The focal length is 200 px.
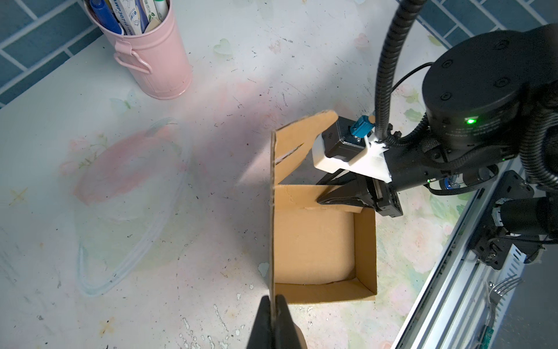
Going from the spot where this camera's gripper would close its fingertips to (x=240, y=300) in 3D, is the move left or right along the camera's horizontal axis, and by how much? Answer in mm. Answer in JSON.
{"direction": "left", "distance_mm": 48}

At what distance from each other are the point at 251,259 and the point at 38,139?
377mm

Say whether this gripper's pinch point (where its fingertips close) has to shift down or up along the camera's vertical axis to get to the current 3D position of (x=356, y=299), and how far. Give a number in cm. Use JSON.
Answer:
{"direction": "down", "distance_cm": 9.9}

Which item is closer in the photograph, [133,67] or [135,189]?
[133,67]

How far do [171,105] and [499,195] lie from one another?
667 millimetres

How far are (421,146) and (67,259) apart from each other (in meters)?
0.487

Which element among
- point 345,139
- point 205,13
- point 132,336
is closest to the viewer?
point 345,139

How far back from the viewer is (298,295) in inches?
11.63

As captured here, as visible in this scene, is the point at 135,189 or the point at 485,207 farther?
the point at 485,207

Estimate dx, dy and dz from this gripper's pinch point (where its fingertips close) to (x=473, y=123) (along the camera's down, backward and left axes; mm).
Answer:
(-96, -47, -146)

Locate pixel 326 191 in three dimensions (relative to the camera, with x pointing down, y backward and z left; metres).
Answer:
(0.002, -0.305, -0.086)

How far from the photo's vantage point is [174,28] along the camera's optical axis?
0.266 m

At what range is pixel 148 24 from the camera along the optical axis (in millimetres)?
254

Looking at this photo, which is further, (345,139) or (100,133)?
(100,133)

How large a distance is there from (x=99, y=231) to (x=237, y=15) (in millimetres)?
442

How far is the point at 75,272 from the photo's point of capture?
28.6 centimetres

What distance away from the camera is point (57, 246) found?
287mm

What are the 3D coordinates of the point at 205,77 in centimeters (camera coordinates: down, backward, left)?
(-19.6, -36.2, 12.3)

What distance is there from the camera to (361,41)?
0.431m

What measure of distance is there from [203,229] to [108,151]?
0.194 meters

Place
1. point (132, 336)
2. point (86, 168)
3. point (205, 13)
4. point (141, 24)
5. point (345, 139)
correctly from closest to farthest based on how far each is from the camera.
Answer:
point (345, 139)
point (141, 24)
point (132, 336)
point (86, 168)
point (205, 13)

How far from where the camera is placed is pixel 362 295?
298 mm

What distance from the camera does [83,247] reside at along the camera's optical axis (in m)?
0.292

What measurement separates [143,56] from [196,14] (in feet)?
0.660

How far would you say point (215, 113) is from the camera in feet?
1.160

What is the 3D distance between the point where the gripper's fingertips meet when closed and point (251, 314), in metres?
0.255

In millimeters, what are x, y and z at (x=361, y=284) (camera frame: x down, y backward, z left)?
(145, -323, -150)
